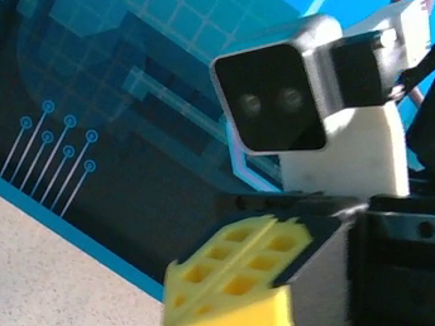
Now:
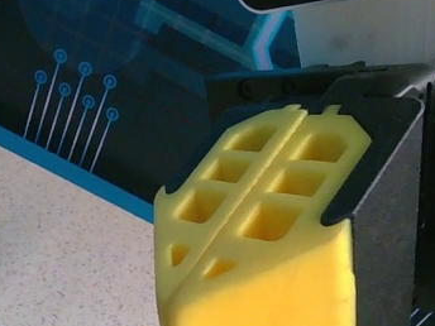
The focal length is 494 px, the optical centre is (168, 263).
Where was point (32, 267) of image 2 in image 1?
out of view
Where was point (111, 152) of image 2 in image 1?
[84, 200]
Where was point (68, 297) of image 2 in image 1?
out of view
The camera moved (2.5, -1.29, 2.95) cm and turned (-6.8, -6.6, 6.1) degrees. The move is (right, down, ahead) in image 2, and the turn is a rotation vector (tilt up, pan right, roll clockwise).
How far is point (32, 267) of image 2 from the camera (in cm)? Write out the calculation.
Same point in image 1: out of view, so can't triangulate
Depth ≈ 52.0 cm
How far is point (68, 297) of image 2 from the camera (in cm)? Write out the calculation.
Same point in image 1: out of view, so can't triangulate
Depth ≈ 51.0 cm
